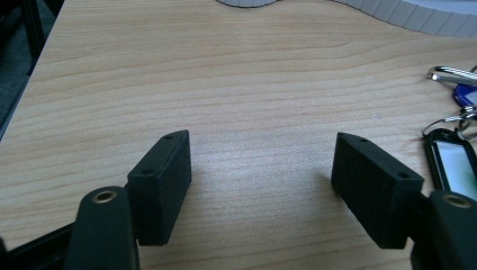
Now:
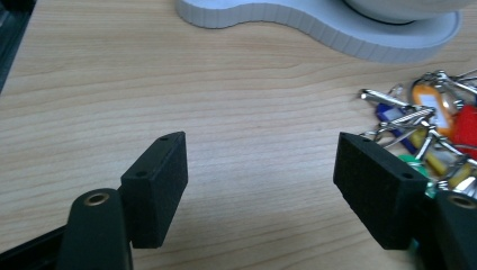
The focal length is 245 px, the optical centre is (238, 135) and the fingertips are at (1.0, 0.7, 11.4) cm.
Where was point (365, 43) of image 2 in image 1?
[434, 13]
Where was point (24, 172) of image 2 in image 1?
[44, 161]
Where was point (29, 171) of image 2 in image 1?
[50, 160]
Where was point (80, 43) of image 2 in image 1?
[108, 28]
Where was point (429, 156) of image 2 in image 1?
out of view
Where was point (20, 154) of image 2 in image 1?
[42, 142]
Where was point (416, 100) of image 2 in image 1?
out of view
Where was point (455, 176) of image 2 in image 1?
out of view
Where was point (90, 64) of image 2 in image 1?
[117, 49]
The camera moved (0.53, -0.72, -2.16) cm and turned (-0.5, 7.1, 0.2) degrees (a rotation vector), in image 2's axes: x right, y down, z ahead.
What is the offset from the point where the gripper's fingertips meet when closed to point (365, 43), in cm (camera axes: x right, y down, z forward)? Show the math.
Match in image 1: (434, 13)
Lens distortion: small
Corrected for the turn = (434, 13) rotated by (0.5, -7.1, -0.2) degrees = (389, 20)
Shift in x = 389 - 365 = 24 px
Pixels from centre = 389 - 238 = 151 px
Depth = (focal length · move right - pixels from centre · move ahead) / shift = (245 · 0.53 - 151 · (-2.16)) / 24 = (129.85 - (-326.16)) / 24 = 456.01 / 24 = 19.0 cm
Right of the camera = (x - centre x) · depth / focal length = (365 - 238) · 19.0 / 245 = 9.8 cm
Down from the camera = (y - centre y) · depth / focal length = (43 - 135) · 19.0 / 245 = -7.1 cm
From the fingertips = (right, down, depth) - fingertips = (9.8, -7.1, 19.0) - (1.0, 0.7, 11.4) = (8.8, -7.8, 7.6) cm
Between the fingers? no
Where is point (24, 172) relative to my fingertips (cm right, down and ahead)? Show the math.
Match in image 1: (44, 161)
Lens distortion: small
Corrected for the turn = (44, 161) rotated by (0.5, -7.1, -0.2) degrees = (-11, 163)
Shift in x = -11 - 24 = -35 px
Pixels from centre = -11 - 238 = -249 px
Depth = (focal length · move right - pixels from centre · move ahead) / shift = (245 · 0.53 - (-249) · (-2.16)) / (-35) = (129.85 - 537.84) / (-35) = -407.99 / (-35) = 11.7 cm
Right of the camera ≈ -10.4 cm
Down from the camera ≈ 1.8 cm
From the fingertips = (right, down, depth) - fingertips = (-10.4, 1.8, 11.7) - (1.0, 0.7, 11.4) = (-11.4, 1.1, 0.3) cm
Between the fingers? no
